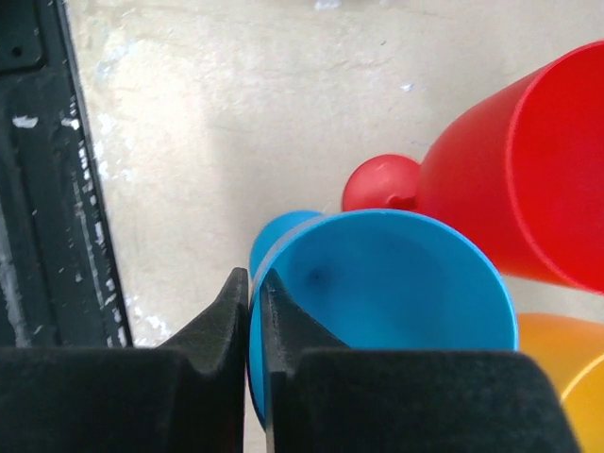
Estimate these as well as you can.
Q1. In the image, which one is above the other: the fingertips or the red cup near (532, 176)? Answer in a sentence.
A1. In the image, the red cup near (532, 176) is above the fingertips.

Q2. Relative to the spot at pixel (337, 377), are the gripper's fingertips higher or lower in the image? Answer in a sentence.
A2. The gripper's fingertips are higher in the image.

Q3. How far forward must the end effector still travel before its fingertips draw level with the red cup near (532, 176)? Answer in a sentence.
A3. I'd say 6.0cm.

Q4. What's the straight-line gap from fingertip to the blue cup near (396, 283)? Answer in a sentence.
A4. The blue cup near (396, 283) is 5.3cm away.

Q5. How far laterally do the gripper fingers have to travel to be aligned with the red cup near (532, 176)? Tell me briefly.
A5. Something like 13.2cm right.

